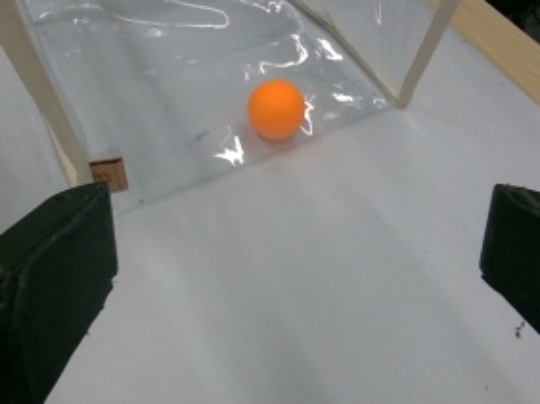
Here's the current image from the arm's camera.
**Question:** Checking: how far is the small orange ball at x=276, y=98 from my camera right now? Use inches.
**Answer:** About 10.9 inches

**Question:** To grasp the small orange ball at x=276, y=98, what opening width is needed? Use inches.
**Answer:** About 1.5 inches

